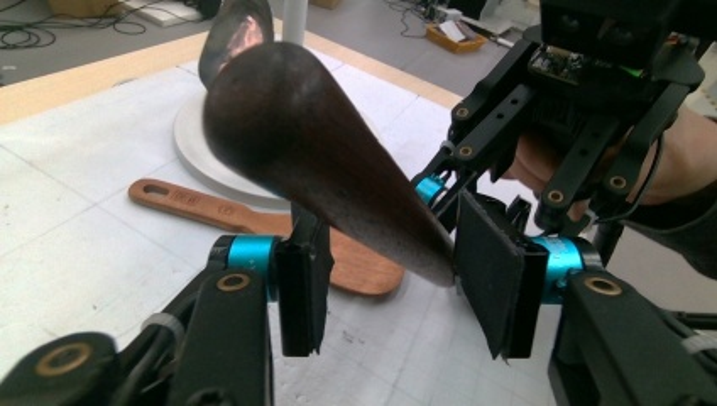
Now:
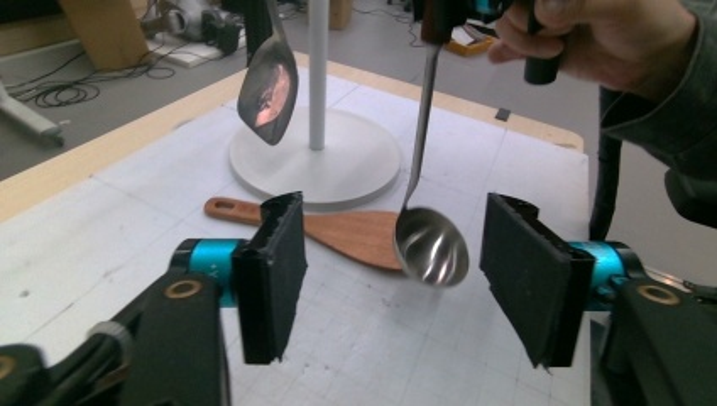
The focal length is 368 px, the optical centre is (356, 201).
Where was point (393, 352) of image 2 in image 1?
out of view
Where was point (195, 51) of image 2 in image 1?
[171, 10]
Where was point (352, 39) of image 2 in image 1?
[342, 20]
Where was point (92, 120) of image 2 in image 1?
[42, 70]
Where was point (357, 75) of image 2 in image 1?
[343, 52]
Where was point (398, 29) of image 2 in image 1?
[390, 16]
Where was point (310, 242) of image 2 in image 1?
hidden
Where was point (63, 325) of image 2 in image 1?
out of view
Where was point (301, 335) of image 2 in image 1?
hidden
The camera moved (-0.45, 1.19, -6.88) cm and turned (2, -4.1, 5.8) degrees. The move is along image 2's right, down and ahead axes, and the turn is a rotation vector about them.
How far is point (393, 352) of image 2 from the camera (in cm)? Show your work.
Match in image 1: out of view, so can't triangulate
Depth ≈ 27.3 cm
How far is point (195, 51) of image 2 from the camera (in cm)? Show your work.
Match in image 1: (171, 10)
Lens distortion: small
Corrected for the turn = (171, 10) rotated by (-2, 4.1, -5.8) degrees = (189, 49)
Disparity in x = 189 − 195 = -6 px, too small to triangulate
Depth ≈ 201.7 cm
